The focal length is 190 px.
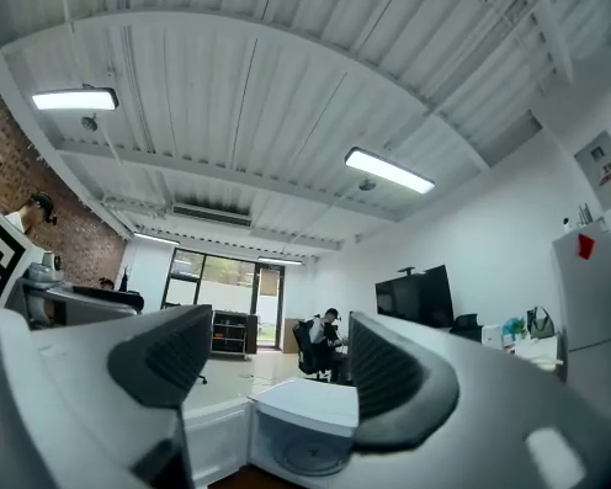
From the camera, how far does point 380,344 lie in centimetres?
7.1

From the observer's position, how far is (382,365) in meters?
0.07

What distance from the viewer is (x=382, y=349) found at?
0.230ft

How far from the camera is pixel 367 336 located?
0.253ft
